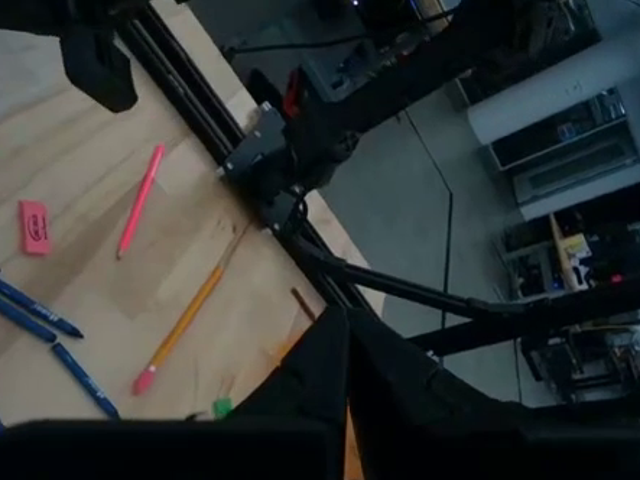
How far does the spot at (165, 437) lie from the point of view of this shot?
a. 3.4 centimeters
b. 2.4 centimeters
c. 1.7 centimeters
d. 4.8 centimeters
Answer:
a
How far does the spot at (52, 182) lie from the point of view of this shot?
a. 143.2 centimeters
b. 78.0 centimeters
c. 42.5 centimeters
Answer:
c
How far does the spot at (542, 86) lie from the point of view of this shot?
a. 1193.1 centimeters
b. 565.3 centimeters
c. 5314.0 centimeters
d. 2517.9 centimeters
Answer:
b
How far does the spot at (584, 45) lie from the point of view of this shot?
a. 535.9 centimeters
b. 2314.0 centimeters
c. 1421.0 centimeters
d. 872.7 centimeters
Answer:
a
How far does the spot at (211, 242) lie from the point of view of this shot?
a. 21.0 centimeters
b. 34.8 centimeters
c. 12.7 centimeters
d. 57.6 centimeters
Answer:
d
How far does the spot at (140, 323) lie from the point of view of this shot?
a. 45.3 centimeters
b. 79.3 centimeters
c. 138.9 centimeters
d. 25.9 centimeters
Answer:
a
